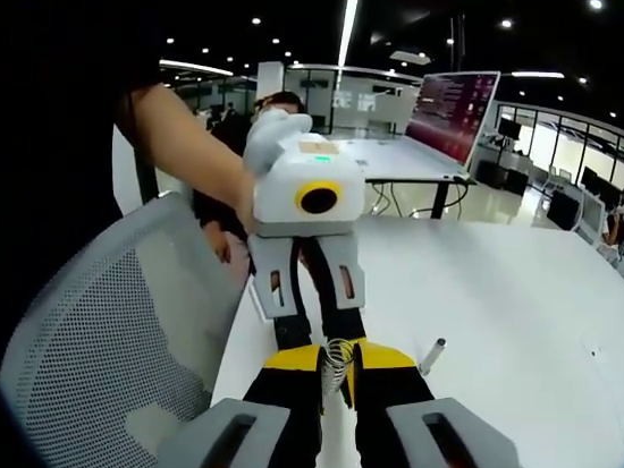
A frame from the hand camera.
**Question:** Need depth of the surface at 208,59 from the camera. Give it in mm.
**Answer:** About 4275 mm.

**Question:** Does the camera see the surface at 134,286 at a greater distance than the surface at 487,159?
**Answer:** Nope.

**Question:** Compute the depth of the surface at 323,235 in camera coordinates. Give it in mm.
**Answer:** About 180 mm.

**Question:** The surface at 431,318 is how far from the camera? Give it in mm.
**Answer:** About 289 mm.

**Question:** Estimate the distance between the camera and the surface at 167,351. Give it in mm.
**Answer:** About 193 mm.

**Question:** Give an estimate of the distance between the surface at 167,351 and the surface at 134,286. Give it in mm.
**Answer:** About 74 mm.

**Question:** How far is the surface at 487,159 away from the surface at 323,235? Give it in mm.
**Answer:** About 5060 mm.

